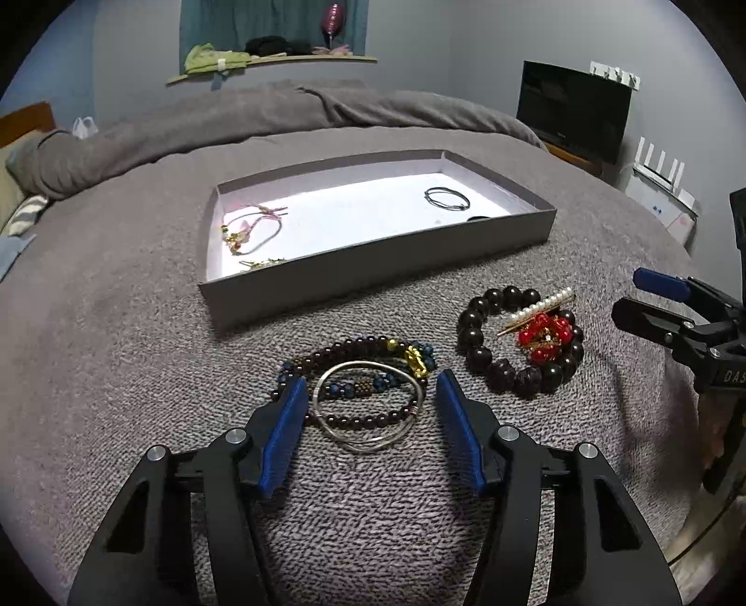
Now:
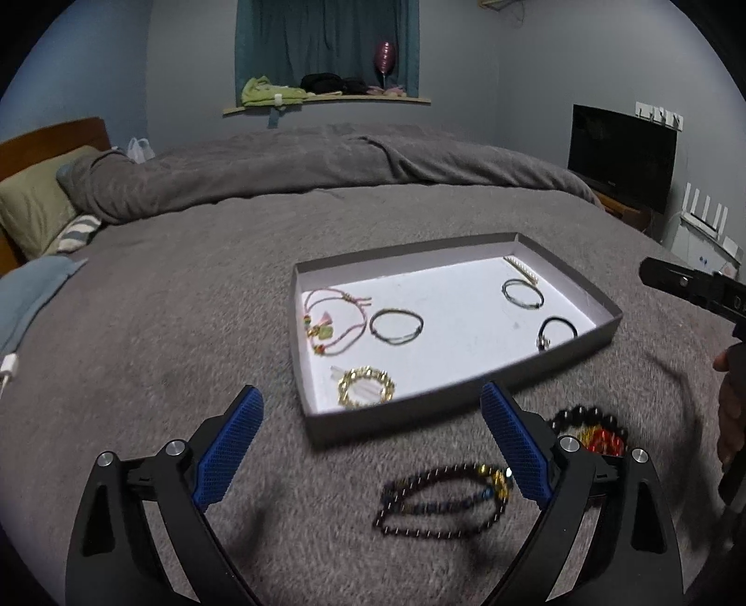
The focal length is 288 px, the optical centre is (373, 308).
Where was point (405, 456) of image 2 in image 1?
[308, 334]
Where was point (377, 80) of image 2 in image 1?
[323, 41]
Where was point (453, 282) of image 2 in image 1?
[375, 192]
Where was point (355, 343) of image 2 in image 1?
[268, 242]
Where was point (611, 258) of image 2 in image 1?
[551, 183]
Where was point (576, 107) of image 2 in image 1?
[527, 64]
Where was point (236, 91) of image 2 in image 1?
[180, 60]
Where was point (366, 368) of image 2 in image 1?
[275, 261]
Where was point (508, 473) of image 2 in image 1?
[428, 349]
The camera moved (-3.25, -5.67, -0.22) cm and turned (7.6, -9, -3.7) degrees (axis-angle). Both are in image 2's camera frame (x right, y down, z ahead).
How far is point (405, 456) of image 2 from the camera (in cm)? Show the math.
Same point in image 1: (308, 334)
Lens distortion: too large to triangulate
Depth ≈ 15.8 cm
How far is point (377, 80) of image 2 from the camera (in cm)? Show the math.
Same point in image 1: (323, 41)
Lens distortion: too large to triangulate
Depth ≈ 211.8 cm
